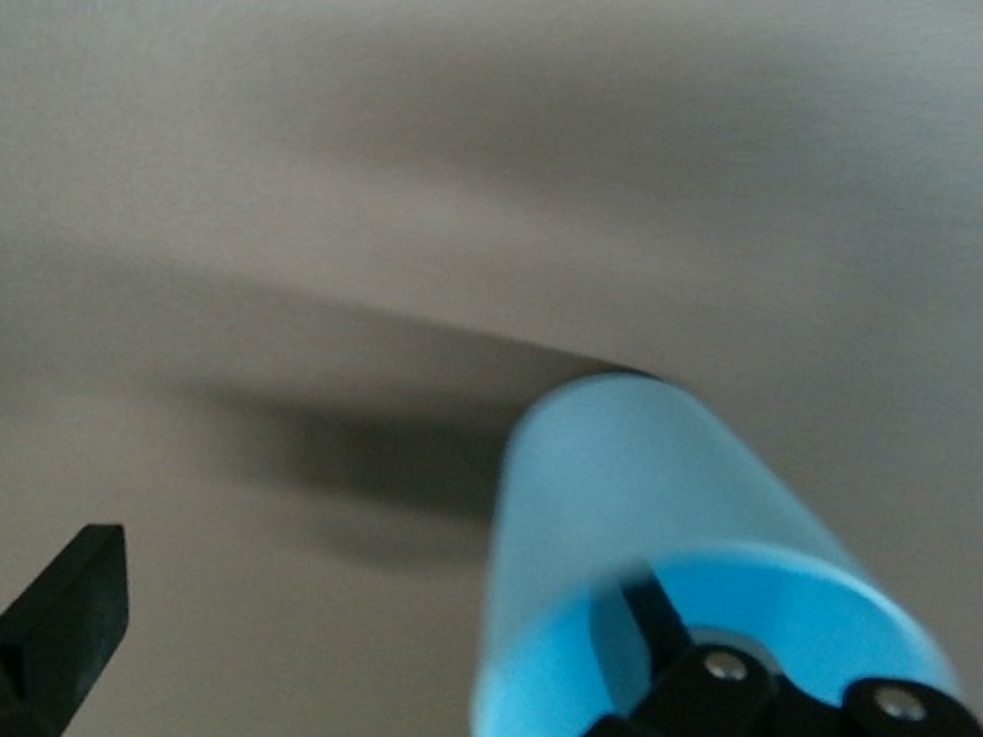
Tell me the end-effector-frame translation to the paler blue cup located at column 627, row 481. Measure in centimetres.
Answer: 5.2cm to the right / 2.4cm up / 1.1cm back
